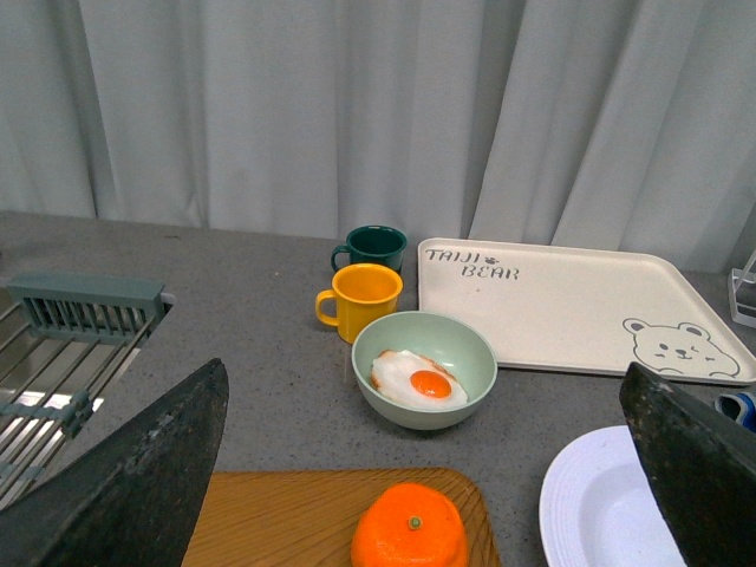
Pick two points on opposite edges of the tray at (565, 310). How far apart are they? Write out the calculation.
Physical size ≈ 39.2 cm
Edges: (419, 297), (723, 322)
Size in pixels = √((723 − 419)² + (322 − 297)²) = 305 px
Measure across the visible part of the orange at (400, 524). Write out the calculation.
Physical size ≈ 6.7 cm
Edges: (358, 524), (463, 524)
Size in pixels = 463 − 358 = 105 px
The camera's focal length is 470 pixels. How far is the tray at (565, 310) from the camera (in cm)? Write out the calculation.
Distance from the camera = focal length × physical size ÷ size in pixels = 470 × 39.2 ÷ 305 = 60.4 cm
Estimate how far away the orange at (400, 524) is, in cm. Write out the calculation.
Distance from the camera = focal length × physical size ÷ size in pixels = 470 × 6.7 ÷ 105 = 30.0 cm
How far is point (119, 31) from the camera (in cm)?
60.2
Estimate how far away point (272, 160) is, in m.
0.688
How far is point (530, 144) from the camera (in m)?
0.633
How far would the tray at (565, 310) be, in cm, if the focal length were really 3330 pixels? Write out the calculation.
Distance from the camera = focal length × physical size ÷ size in pixels = 3330 × 39.2 ÷ 305 = 428.0 cm
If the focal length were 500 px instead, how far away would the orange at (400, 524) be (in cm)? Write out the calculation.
Distance from the camera = focal length × physical size ÷ size in pixels = 500 × 6.7 ÷ 105 = 31.9 cm
